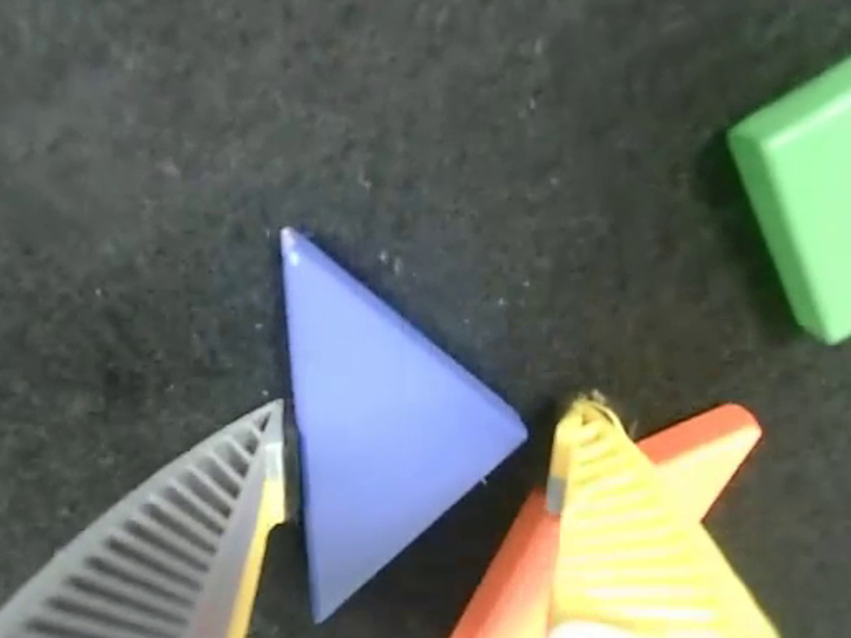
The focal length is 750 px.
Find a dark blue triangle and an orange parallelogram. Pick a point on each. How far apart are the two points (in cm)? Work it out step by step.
Dark blue triangle: at (375, 418), depth: about 10.7 cm
Orange parallelogram: at (489, 627), depth: about 12.3 cm
Difference across the image: about 4.1 cm
Depth difference = 12.3 - 10.7 = 1.6 cm
Total distance = sqrt(difference across the image^2 + depth difference^2) = sqrt(4.1^2 + 1.6^2) = 4.4 cm
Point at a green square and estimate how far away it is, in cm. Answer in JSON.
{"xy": [822, 197], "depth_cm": 9.6}
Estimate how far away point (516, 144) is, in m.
0.100
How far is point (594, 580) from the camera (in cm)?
8.5
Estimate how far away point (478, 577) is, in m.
0.129
